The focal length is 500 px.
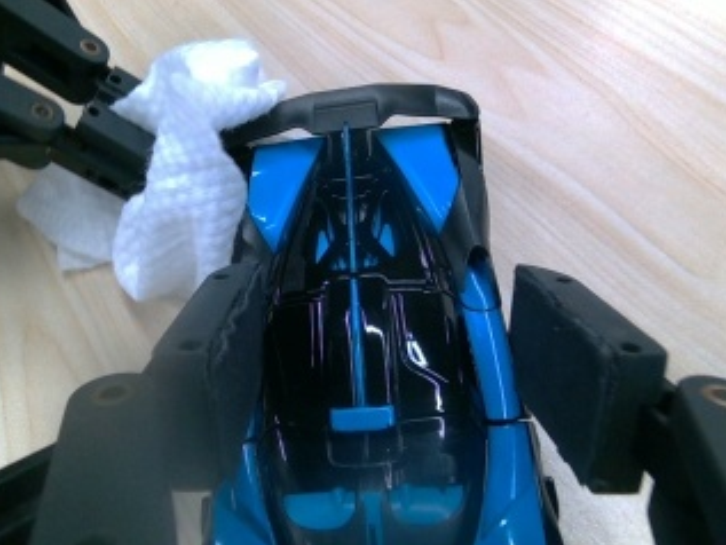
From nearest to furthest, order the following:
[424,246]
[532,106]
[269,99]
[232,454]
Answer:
[232,454]
[424,246]
[269,99]
[532,106]

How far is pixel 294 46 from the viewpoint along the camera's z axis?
0.655ft

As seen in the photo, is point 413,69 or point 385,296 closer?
point 385,296

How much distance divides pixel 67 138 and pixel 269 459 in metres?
0.098

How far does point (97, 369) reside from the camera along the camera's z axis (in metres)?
0.136

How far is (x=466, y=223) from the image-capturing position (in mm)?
99

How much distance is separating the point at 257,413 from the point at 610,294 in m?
0.101

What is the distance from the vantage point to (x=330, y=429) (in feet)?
0.259

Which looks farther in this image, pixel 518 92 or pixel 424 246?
pixel 518 92

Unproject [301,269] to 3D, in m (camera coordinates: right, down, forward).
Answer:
(-0.012, -0.001, 0.095)

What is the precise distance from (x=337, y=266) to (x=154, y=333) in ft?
0.247

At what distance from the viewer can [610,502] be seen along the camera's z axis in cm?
11.1

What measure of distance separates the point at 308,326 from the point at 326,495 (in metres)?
0.028

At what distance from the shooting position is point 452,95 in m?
0.115

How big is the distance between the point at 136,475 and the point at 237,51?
10.3 cm

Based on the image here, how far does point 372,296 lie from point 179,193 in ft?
0.193

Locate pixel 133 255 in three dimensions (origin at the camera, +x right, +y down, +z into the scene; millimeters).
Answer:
(-59, -4, 126)

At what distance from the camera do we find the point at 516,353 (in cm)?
9.2

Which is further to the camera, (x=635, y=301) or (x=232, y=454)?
(x=635, y=301)

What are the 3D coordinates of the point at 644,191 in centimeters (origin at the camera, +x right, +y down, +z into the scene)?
(8.4, -2.4, 15.2)

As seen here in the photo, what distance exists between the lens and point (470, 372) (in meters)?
0.085

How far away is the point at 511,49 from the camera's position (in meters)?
0.188

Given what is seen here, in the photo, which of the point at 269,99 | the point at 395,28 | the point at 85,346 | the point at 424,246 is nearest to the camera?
the point at 424,246
